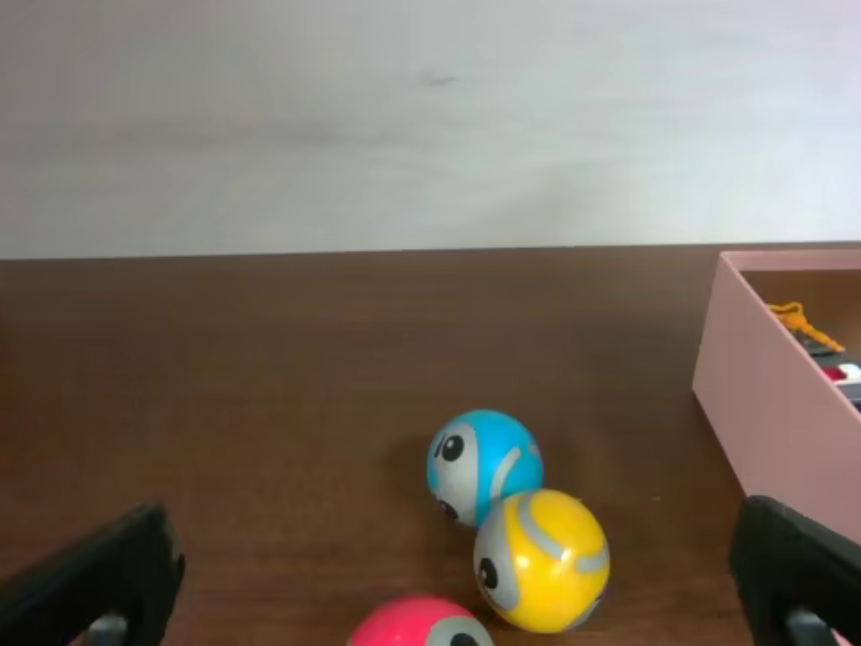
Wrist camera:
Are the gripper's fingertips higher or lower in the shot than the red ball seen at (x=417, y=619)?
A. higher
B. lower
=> A
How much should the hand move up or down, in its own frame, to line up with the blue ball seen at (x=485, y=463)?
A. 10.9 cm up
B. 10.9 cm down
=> B
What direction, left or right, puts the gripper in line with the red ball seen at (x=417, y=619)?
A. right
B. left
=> B
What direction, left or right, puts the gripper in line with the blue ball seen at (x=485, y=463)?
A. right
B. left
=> A
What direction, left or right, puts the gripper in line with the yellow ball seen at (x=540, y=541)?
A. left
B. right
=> B
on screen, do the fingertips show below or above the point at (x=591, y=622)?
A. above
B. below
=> A
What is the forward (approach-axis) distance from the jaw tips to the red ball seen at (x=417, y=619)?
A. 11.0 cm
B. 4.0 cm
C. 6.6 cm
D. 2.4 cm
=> C
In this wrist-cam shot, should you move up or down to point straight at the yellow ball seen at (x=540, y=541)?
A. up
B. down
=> B
